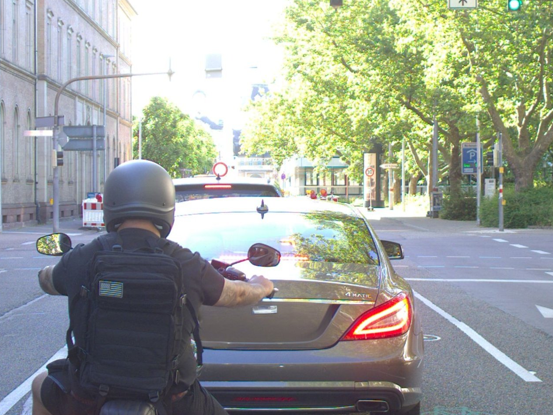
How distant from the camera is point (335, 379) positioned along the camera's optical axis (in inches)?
309

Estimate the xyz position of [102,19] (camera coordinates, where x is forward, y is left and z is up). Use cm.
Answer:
(7579, 880, 941)

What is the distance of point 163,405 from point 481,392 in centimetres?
669

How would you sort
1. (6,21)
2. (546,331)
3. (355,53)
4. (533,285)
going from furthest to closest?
1. (355,53)
2. (6,21)
3. (533,285)
4. (546,331)

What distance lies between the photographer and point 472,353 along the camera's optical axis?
13728 millimetres

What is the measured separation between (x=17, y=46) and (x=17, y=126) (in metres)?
2.87

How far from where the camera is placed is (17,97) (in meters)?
53.3

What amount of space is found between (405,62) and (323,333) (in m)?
63.1

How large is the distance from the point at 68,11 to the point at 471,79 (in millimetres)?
18702

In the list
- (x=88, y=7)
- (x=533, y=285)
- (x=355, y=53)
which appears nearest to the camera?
(x=533, y=285)

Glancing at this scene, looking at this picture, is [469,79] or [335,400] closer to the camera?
[335,400]

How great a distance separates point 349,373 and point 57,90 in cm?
5397

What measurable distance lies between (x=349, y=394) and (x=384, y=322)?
43 cm

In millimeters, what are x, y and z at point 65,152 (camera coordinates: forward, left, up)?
(63477, 8943, 2327)

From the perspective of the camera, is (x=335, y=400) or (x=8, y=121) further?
(x=8, y=121)

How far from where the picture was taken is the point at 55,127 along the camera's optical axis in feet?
199

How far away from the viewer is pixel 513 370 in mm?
12541

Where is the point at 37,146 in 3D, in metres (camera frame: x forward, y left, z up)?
(58.02, 9.23, 2.33)

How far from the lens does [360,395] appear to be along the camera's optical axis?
794cm

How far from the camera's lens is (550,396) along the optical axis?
36.2ft

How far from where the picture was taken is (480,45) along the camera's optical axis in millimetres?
55094

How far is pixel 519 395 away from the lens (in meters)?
11.0
